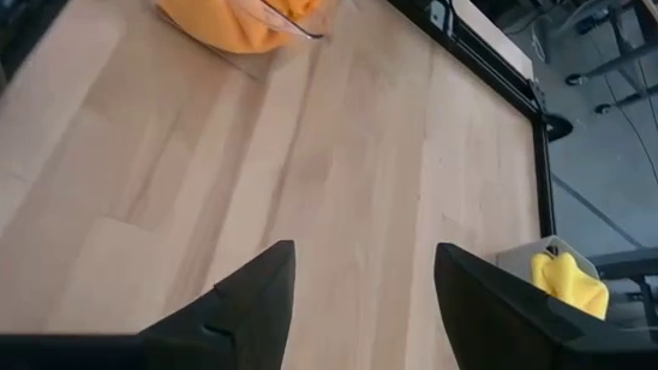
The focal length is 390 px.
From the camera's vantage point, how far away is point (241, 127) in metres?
0.383

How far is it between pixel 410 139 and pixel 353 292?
231 mm

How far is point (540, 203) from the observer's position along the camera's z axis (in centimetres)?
69.1

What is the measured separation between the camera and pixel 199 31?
365 millimetres

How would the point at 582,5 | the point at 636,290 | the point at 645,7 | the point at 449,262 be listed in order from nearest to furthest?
the point at 449,262 < the point at 636,290 < the point at 645,7 < the point at 582,5

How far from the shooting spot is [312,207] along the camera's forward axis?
405 mm

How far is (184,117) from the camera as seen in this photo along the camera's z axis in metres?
0.352

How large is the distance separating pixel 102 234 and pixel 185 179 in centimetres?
7.8

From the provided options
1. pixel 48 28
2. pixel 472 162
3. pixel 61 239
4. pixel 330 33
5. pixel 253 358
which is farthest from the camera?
pixel 472 162

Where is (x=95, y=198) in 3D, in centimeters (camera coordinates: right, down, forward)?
(-17.5, 1.0, 29.1)

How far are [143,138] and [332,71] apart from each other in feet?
0.802

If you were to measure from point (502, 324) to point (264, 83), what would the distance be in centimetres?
38.3

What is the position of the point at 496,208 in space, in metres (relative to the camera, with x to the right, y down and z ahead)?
(0.263, 0.037, 0.608)

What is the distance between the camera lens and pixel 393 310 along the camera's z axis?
0.427 meters

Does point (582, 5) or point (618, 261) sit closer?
point (618, 261)

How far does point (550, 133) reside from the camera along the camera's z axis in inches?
31.50

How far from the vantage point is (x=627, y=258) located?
2.076 metres

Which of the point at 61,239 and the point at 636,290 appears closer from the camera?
the point at 61,239

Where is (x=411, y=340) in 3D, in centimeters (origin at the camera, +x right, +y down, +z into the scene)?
(9.2, 17.3, 43.0)

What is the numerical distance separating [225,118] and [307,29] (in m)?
0.117

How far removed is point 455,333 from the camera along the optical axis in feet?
0.297

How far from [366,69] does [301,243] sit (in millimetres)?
264
